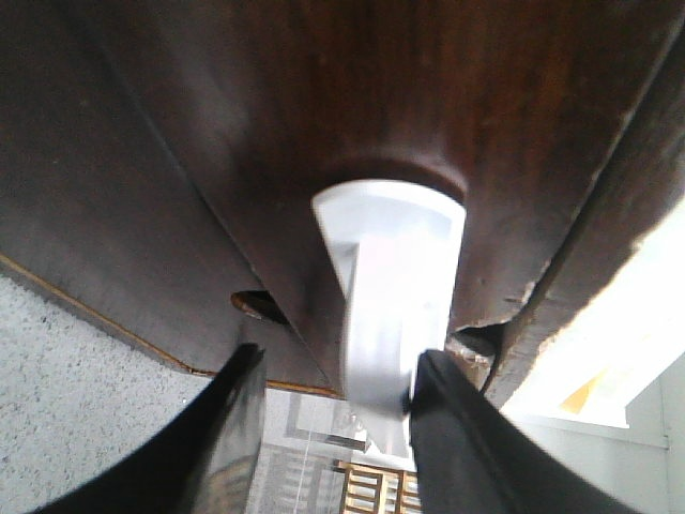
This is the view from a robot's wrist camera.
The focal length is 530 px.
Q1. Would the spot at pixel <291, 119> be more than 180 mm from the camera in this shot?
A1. No.

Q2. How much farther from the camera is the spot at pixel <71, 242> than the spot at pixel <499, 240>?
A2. About 50 mm.

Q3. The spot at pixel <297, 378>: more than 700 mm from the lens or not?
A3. No.

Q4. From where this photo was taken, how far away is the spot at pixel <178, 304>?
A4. About 205 mm.

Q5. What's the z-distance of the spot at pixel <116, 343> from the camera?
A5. About 287 mm.

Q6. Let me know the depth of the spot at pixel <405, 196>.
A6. About 95 mm.

